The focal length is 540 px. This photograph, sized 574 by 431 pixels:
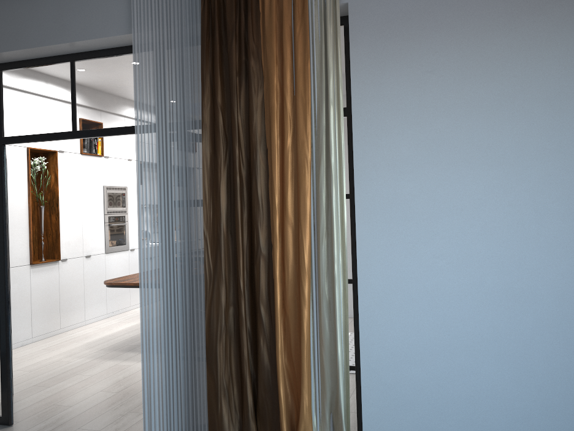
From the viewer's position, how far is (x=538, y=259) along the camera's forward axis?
2.77 metres

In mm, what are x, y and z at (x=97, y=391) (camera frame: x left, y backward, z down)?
(1657, -4820, 1538)

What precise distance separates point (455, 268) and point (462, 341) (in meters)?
0.38

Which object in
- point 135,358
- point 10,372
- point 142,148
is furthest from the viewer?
point 135,358

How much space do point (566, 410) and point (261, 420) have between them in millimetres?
1602

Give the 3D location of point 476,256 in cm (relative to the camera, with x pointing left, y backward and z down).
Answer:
(-100, -286, 22)

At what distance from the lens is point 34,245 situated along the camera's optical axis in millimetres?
7188

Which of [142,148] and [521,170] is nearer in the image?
[521,170]

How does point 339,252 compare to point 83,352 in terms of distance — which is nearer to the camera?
point 339,252

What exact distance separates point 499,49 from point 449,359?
165 cm

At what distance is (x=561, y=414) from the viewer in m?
2.76

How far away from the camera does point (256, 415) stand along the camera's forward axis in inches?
123

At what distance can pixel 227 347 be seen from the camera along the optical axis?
312cm

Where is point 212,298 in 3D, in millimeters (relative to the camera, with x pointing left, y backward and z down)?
(424, -3116, 469)

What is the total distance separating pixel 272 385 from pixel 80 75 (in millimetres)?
2509

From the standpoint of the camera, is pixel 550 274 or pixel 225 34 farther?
pixel 225 34

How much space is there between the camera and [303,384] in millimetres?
2984

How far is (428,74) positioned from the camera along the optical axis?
2911mm

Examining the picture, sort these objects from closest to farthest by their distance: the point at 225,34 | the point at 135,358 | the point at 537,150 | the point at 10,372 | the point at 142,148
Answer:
the point at 537,150 → the point at 225,34 → the point at 142,148 → the point at 10,372 → the point at 135,358

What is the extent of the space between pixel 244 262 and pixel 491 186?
1.42 meters

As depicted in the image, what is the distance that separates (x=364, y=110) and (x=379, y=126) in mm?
126

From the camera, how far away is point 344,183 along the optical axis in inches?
118

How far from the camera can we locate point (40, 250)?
723cm
